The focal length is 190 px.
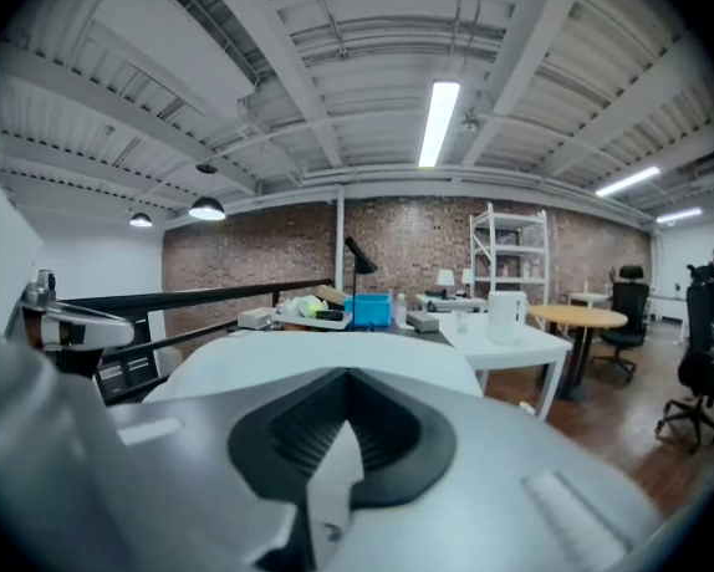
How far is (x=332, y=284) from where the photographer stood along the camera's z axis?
317.3 cm

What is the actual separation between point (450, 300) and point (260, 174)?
12.956ft

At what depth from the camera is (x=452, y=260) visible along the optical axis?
2813 millimetres

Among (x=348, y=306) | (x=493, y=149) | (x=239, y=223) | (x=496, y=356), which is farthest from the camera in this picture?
(x=239, y=223)

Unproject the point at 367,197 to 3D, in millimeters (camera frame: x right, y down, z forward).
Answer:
(190, -1516, 3007)

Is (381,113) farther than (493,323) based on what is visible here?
Yes

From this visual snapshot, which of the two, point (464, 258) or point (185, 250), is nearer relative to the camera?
point (464, 258)

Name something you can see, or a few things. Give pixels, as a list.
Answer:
- white pillow [320, 356]

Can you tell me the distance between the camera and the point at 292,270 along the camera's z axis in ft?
10.875

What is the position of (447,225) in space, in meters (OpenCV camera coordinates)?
(1.464, -0.961, 2.801)

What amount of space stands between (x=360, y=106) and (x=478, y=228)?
8.104ft

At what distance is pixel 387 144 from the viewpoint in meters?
2.344

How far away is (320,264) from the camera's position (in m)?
3.212

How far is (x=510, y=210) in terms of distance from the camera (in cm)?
257.7

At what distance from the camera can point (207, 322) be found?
12.500ft

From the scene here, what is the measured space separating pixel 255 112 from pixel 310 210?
1.847 m

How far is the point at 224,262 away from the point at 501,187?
5683mm

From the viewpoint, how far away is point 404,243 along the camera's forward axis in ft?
9.629
